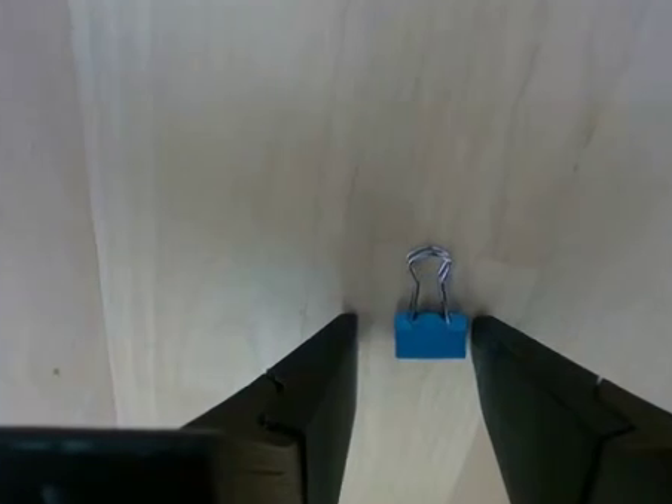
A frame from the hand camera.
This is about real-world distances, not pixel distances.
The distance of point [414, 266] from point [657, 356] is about 0.060 m.
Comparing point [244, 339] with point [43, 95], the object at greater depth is point [244, 339].
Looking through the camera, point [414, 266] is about 0.099 m away.
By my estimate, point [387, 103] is 0.084 m from the camera.
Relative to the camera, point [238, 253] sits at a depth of 0.103 m.
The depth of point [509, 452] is 0.084 m.
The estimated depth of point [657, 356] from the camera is 0.102 m.
